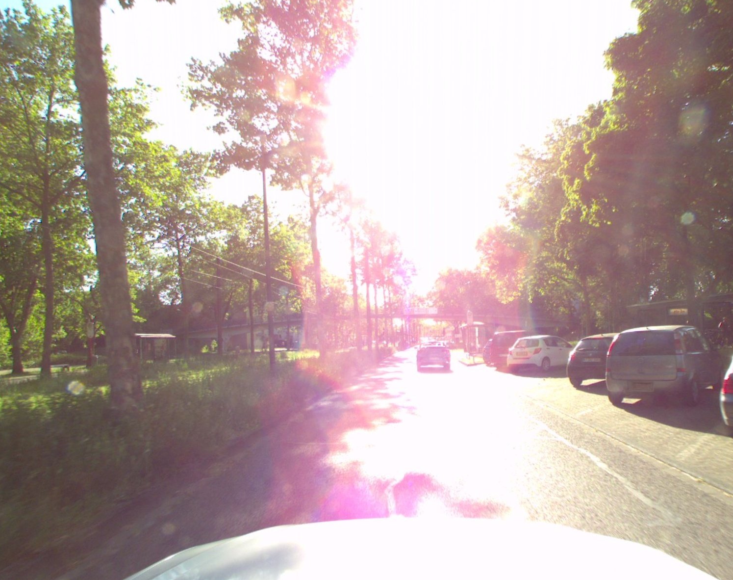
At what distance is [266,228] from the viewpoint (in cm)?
1205

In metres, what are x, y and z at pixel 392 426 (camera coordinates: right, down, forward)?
(0.50, 2.41, 8.29)

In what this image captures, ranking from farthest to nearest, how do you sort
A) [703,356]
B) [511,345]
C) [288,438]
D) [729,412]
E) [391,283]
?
1. [391,283]
2. [511,345]
3. [703,356]
4. [288,438]
5. [729,412]

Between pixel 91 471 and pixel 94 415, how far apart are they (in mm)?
952

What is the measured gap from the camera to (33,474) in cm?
460

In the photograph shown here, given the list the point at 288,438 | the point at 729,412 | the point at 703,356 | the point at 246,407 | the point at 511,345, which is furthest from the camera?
the point at 511,345

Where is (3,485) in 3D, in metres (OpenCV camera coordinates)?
(-3.15, 1.69, 4.29)

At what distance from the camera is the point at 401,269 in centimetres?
5613

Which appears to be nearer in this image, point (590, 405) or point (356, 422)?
point (356, 422)

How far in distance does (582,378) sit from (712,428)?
22.4 ft

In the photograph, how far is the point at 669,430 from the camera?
6817mm

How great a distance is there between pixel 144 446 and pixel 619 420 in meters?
7.48

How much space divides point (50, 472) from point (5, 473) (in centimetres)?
34

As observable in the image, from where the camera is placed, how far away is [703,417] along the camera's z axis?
25.1ft

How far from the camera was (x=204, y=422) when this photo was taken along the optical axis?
228 inches

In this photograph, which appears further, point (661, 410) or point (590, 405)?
point (590, 405)

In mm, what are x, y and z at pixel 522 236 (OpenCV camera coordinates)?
(11953, -3974, 35733)

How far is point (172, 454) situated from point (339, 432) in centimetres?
313

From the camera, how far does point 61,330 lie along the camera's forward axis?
46510 millimetres

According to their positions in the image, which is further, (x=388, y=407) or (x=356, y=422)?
(x=388, y=407)

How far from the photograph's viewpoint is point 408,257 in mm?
66301

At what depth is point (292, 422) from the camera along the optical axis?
8968 millimetres

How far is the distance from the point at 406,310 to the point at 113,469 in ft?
242
